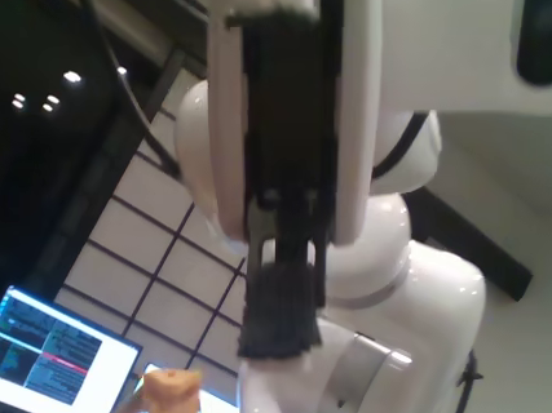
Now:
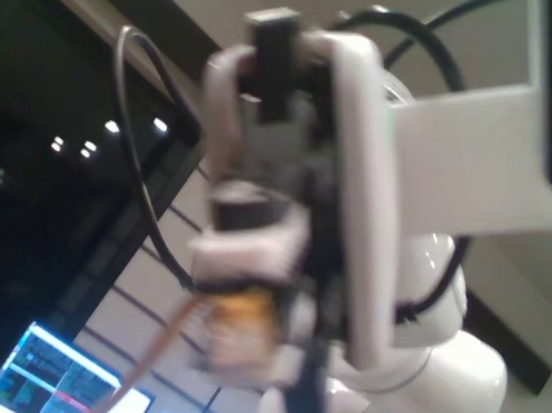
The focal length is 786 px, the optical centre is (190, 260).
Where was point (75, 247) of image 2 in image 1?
[47, 206]
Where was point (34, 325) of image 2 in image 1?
[11, 289]
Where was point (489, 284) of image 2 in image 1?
[465, 200]
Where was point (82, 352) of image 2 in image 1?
[63, 311]
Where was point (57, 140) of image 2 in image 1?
[18, 97]
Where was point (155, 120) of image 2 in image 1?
[114, 68]
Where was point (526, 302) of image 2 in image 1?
[504, 214]
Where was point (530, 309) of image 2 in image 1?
[508, 220]
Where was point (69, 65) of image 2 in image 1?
[18, 19]
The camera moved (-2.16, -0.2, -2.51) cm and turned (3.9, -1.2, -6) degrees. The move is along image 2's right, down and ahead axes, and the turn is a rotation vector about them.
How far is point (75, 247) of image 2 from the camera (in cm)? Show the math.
Match in image 1: (47, 206)
Lens distortion: small
With the camera's turn undone = (47, 206) rotated by (-3.9, 1.2, 6) degrees = (68, 246)
Disparity in x = 68 − 75 = -7 px, too small to triangulate
Depth by eye ≈ 280.4 cm
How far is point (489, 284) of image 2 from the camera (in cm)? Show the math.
Match in image 1: (465, 200)
Lens distortion: small
With the camera's turn undone = (465, 200) rotated by (-3.9, 1.2, 6) degrees = (485, 283)
Disparity in x = 485 − 489 = -4 px, too small to triangulate
Depth by eye ≈ 317.6 cm
